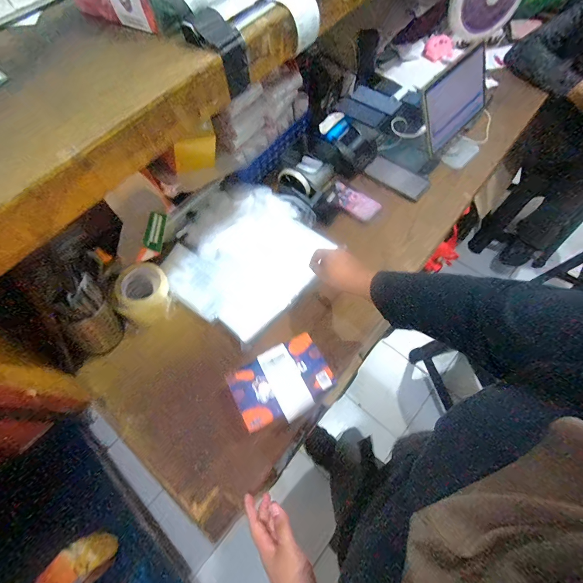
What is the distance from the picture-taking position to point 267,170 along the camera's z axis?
816 mm

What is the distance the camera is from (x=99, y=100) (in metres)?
0.41

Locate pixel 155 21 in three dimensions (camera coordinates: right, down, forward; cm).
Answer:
(-19.6, -38.9, 44.5)

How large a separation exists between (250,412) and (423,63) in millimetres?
1203

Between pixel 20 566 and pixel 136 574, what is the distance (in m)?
0.32

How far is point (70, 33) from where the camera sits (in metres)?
0.47

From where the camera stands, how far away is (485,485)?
20.1cm

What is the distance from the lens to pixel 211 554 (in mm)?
1098

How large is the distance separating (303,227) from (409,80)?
734 mm

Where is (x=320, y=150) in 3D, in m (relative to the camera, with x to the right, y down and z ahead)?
(0.076, -0.378, 0.827)

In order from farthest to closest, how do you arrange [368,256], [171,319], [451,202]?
[451,202] > [368,256] > [171,319]

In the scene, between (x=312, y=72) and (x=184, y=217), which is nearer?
(x=184, y=217)

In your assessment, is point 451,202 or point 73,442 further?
point 73,442

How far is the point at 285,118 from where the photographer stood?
799 millimetres

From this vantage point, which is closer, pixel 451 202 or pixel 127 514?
pixel 451 202

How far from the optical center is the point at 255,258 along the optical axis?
73.0cm

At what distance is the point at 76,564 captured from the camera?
0.88m

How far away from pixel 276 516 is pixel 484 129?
1.07 meters

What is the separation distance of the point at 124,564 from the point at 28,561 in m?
0.26

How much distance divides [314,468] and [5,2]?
57.26 inches

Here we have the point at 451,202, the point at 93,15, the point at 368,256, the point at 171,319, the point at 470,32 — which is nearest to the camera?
the point at 93,15

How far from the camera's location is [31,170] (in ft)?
1.17

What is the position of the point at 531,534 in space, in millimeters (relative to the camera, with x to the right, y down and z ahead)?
(140, 141, 180)
